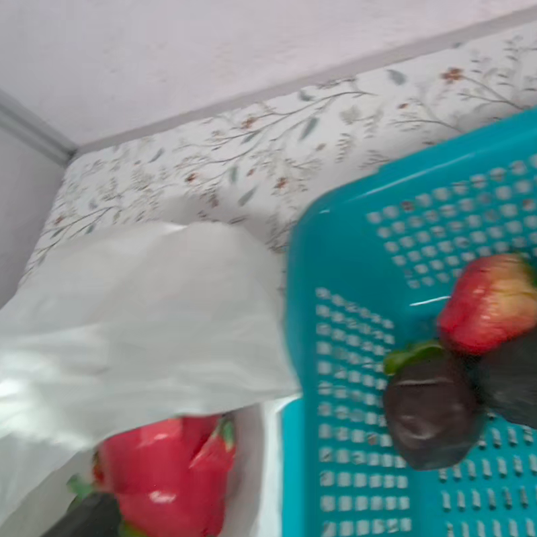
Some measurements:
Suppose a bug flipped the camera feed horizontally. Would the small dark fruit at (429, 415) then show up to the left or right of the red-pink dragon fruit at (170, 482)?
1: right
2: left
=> 2
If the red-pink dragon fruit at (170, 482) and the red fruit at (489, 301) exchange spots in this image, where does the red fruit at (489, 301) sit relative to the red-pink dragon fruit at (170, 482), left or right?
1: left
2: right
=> 1
